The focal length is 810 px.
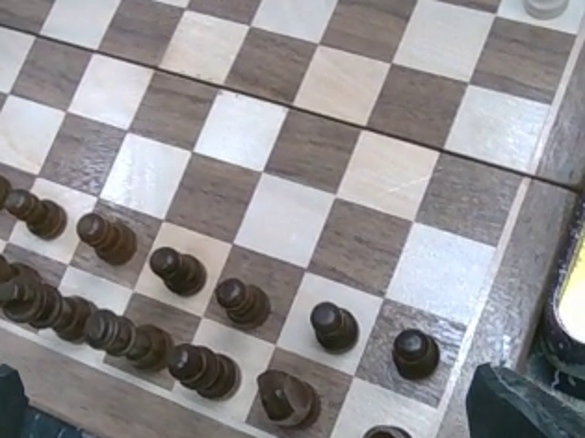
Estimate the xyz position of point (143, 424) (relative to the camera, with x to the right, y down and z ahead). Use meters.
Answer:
(-0.055, 0.075, 0.290)

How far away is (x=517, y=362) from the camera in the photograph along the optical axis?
269 mm

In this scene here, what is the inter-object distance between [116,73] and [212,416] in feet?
0.490

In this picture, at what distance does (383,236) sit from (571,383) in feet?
0.279

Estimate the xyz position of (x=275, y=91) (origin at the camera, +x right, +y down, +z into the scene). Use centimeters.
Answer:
(-0.7, -4.9, 32.1)

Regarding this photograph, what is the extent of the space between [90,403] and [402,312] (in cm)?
12.1

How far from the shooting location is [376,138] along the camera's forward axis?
305 mm

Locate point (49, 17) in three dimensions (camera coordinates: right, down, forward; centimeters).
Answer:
(-10.6, -8.7, 35.8)

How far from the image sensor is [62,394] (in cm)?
30.1

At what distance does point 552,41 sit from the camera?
0.303m

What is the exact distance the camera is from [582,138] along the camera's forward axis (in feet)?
0.946

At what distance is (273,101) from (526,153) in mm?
98

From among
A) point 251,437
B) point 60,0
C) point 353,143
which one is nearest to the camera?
point 251,437

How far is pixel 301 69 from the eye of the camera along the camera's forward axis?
0.322 meters

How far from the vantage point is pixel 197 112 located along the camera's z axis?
0.326 meters

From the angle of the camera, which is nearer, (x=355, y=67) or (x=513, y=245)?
(x=513, y=245)

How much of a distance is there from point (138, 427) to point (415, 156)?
0.142m

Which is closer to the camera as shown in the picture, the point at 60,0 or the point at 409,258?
the point at 409,258

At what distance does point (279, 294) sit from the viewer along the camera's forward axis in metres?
0.294

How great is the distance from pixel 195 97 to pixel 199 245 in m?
0.062

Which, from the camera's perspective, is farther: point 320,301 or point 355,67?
point 355,67

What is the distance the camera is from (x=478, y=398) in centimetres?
14.3

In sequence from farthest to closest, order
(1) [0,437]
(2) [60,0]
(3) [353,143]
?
(2) [60,0]
(3) [353,143]
(1) [0,437]
